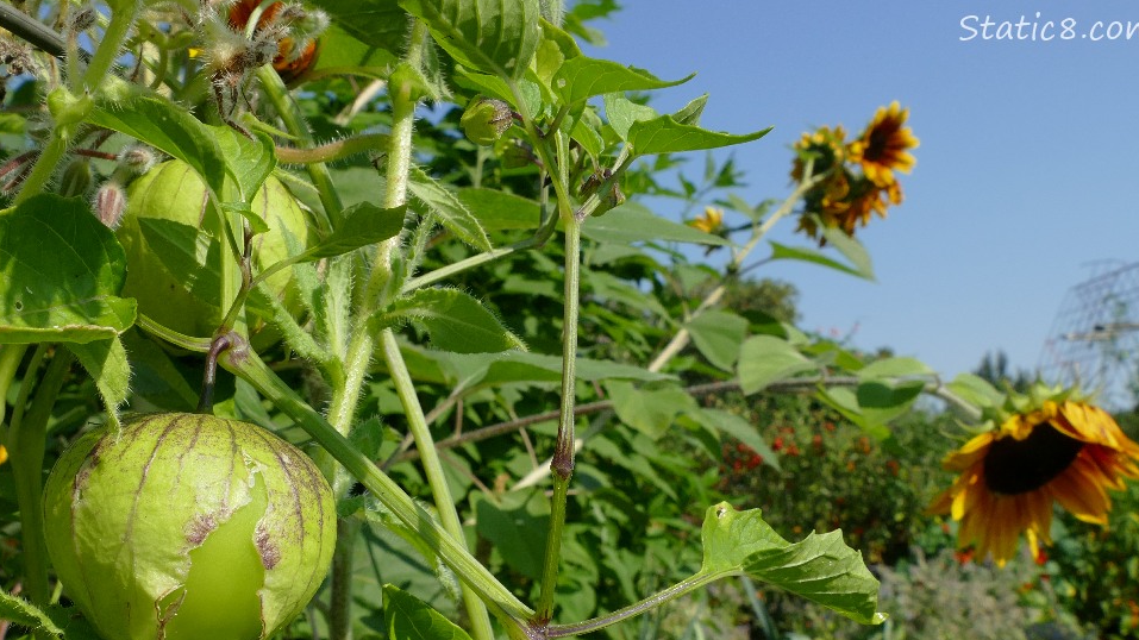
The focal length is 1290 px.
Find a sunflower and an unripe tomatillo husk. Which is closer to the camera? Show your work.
Sunflower: pixel (1038, 475), depth ~ 72.7 cm
Unripe tomatillo husk: pixel (189, 531), depth ~ 22.2 cm
Compare the depths: 22.2 < 72.7
Closer to the camera: unripe tomatillo husk
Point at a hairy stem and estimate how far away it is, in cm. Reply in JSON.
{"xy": [567, 374], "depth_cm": 23.7}
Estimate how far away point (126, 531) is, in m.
0.222
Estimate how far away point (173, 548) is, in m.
0.222
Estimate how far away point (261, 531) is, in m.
0.226
